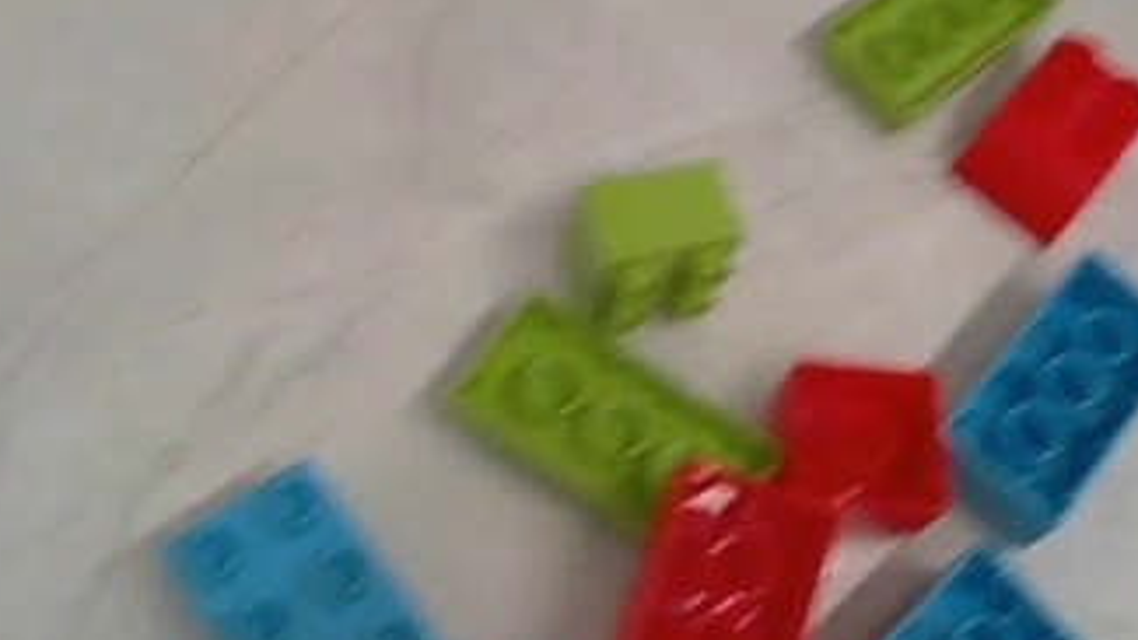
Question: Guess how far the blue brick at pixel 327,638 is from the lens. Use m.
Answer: 0.243m.

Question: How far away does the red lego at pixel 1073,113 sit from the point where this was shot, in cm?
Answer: 34.0cm or so.

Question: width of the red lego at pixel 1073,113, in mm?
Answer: My estimate is 30mm.

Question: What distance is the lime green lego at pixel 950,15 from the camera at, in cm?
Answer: 36.0cm.

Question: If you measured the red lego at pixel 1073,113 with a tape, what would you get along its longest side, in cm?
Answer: 4.6cm or so.

